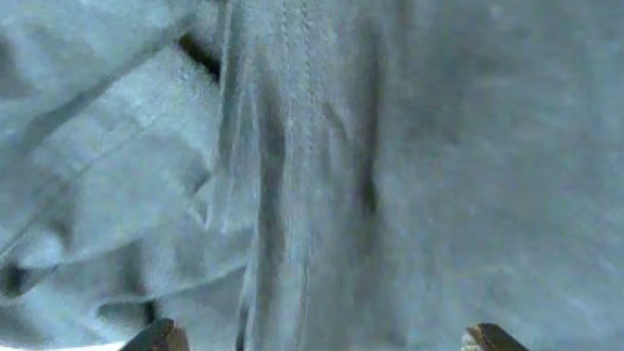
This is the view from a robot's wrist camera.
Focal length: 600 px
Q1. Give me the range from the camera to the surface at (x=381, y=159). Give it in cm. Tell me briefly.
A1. Roughly 19.0 cm from the viewpoint.

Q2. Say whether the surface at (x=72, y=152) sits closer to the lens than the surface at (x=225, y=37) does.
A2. No.

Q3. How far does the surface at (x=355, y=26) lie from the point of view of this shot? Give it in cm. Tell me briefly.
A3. 16.6 cm, roughly.

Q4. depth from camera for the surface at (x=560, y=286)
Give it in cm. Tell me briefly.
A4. It's roughly 20.7 cm from the lens.

